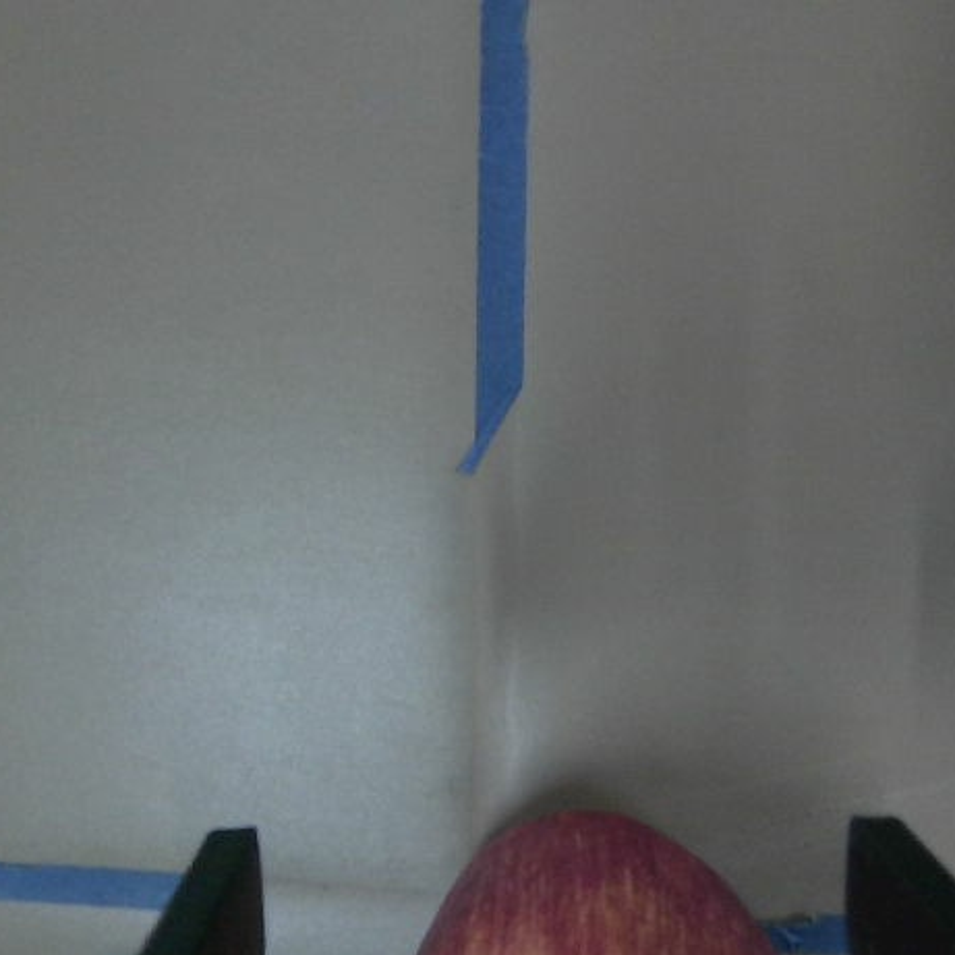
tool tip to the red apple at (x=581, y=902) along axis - 11 millimeters
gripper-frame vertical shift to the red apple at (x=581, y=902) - down: 16 millimeters
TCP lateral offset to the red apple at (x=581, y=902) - right: 7 millimeters
